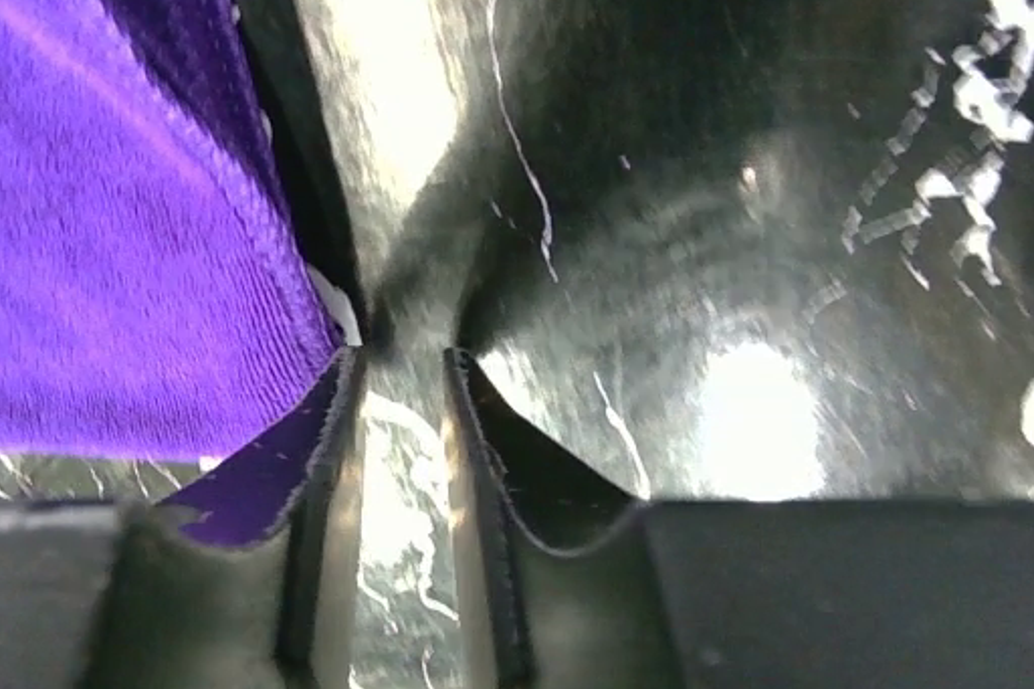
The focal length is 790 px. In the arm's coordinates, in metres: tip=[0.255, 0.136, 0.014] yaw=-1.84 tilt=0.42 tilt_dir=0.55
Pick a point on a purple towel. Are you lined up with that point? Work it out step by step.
Purple towel: at (25, 235)
Where the gripper would land: (415, 343)
Error right in the picture: about -0.078 m
Error up in the picture: about 0.017 m
Picture right, in the arm's axes = (cos(yaw), sin(yaw)) = (cos(-1.84), sin(-1.84)) = (-0.266, -0.964)
Picture up, in the arm's axes = (-sin(yaw), cos(yaw)) = (0.964, -0.266)
Move = error right * picture right + error up * picture up = -0.078 * (-0.266, -0.964) + 0.017 * (0.964, -0.266) = (0.037, 0.071) m
Goal = tip + move = (0.255, 0.136) + (0.037, 0.071) = (0.292, 0.207) m
Distance to move = sqrt(0.037^2 + 0.071^2) = 0.080 m
Lined up (within 0.02 m)? 0.080 >= 0.02, so no
